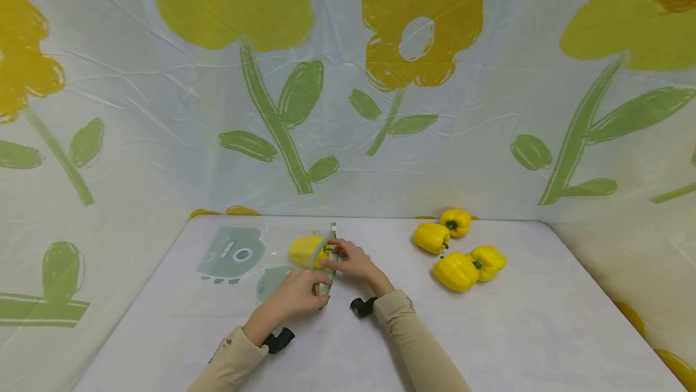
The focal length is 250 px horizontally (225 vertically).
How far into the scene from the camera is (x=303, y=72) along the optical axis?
1.423ft

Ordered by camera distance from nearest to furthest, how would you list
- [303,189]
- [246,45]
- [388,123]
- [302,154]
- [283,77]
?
1. [246,45]
2. [283,77]
3. [388,123]
4. [302,154]
5. [303,189]

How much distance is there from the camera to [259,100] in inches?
18.45

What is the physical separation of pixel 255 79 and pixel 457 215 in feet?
1.802

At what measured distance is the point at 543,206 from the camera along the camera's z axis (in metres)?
0.657

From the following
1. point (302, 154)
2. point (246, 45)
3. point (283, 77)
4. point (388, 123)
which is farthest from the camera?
point (302, 154)

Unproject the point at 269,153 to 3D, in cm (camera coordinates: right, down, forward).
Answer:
(-16.9, -10.3, 55.5)

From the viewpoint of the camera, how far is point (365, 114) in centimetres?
47.3

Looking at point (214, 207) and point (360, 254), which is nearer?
point (360, 254)

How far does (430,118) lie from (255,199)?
1.547 ft

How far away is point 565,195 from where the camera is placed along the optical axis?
61.0 cm

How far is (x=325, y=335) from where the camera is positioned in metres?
0.472

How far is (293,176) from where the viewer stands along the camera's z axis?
0.597 m

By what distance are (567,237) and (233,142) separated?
846mm

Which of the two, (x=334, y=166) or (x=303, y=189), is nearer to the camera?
(x=334, y=166)

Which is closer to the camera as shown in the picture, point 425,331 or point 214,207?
point 425,331

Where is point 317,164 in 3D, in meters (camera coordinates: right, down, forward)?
(-0.065, -0.078, 0.566)

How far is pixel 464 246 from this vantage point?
0.629 metres

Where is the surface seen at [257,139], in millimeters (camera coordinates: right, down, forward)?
(-185, -128, 527)

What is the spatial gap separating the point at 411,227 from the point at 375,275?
0.847ft

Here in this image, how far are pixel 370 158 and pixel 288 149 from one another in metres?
0.177

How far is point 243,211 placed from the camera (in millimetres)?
705

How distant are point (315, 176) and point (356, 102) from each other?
21.6cm
